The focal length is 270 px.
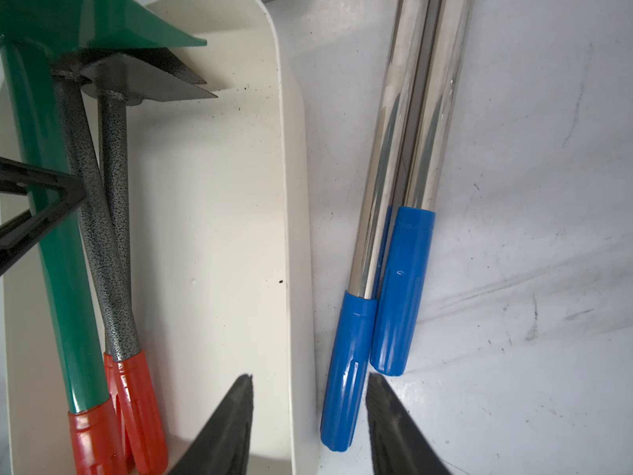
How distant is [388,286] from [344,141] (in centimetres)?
11.2

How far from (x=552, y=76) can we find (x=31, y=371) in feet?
1.513

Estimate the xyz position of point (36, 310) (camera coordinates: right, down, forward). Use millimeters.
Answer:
(-249, 61, 232)

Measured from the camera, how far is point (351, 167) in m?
0.217

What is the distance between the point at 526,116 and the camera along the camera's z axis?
0.187 metres

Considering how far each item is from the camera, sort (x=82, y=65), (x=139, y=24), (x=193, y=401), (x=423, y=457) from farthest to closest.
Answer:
(x=193, y=401), (x=82, y=65), (x=139, y=24), (x=423, y=457)

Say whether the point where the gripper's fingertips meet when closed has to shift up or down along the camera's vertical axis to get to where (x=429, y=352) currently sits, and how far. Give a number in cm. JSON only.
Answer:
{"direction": "down", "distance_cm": 3.0}

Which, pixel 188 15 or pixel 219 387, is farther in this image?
pixel 219 387

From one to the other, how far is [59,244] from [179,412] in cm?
17.8

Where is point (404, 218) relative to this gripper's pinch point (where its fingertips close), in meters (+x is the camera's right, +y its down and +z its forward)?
(0.062, -0.063, 0.090)

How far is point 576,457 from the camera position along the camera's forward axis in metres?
0.180

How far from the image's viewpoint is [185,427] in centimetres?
25.3

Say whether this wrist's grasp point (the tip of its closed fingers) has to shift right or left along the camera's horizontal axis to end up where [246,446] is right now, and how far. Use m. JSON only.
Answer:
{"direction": "left", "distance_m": 0.017}

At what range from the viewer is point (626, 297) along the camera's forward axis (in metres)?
0.173

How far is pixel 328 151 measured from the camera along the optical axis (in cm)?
22.0

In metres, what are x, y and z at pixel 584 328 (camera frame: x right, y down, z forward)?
(0.176, 0.056, 0.179)

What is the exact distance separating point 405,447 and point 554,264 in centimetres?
18.5

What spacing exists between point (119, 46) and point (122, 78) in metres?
0.043

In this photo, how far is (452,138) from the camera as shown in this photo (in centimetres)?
19.9

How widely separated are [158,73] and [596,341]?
352mm

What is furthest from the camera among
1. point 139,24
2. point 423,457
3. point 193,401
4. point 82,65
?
point 193,401

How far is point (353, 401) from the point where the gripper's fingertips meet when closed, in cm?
12.1

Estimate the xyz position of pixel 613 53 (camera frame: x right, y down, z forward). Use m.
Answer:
(0.190, -0.110, 0.175)

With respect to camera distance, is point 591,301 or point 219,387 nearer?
point 591,301

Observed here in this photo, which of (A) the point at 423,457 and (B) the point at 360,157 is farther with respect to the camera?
(B) the point at 360,157

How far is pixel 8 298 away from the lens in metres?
0.218

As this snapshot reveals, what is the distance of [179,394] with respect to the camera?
0.254 metres
